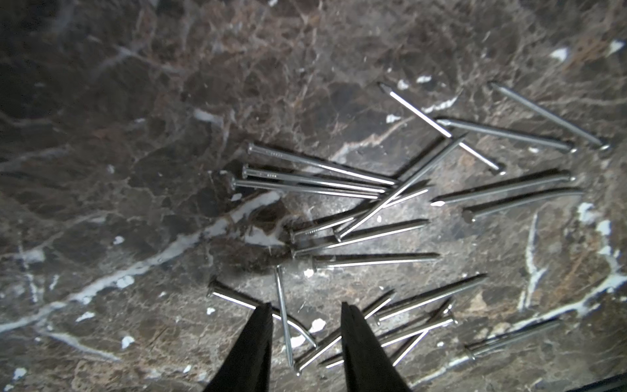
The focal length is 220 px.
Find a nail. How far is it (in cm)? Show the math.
Pixel: (273, 153)
Edges: (248, 147), (396, 182)
Size in pixels = sqrt((396 - 248)^2 + (182 - 147)^2) = 152 px
True size: about 6.9 cm
Distance from the camera = focal length * true size / size in pixels = 220 * 6.9 / 152 = 10.0 cm
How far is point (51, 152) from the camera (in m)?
0.083
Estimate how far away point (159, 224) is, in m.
0.097
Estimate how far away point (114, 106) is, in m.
0.081
